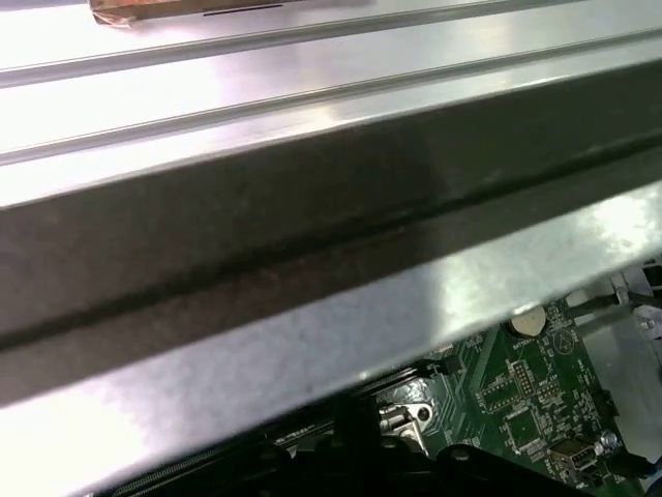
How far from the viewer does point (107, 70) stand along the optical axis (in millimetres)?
199

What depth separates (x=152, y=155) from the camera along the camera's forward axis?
19.7cm

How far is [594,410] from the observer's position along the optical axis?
202mm

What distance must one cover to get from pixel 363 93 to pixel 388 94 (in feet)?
0.049

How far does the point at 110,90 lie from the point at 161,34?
0.132ft

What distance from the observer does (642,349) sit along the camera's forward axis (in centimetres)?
23.1

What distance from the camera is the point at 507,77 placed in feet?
0.831

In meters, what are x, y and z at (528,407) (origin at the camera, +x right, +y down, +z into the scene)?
(0.095, 0.074, 0.194)

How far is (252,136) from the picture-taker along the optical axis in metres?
0.210

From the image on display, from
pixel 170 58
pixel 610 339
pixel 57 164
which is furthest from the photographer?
pixel 610 339

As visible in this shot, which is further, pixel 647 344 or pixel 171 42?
pixel 647 344

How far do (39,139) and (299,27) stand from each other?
0.143m

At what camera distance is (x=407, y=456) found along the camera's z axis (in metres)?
0.107

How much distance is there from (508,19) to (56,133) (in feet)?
0.889

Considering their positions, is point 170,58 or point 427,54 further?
point 427,54

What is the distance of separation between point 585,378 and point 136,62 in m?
0.276

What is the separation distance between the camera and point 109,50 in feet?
0.658

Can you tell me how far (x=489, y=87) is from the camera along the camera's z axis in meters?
0.248

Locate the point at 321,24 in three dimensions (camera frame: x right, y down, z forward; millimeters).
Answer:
(-4, -129, 231)

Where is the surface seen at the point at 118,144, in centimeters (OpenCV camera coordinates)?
(-10.0, -5.2, 19.4)

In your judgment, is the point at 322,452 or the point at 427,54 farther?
the point at 427,54

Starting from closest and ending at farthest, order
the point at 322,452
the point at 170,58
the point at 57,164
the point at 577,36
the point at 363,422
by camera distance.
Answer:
the point at 322,452, the point at 363,422, the point at 57,164, the point at 170,58, the point at 577,36
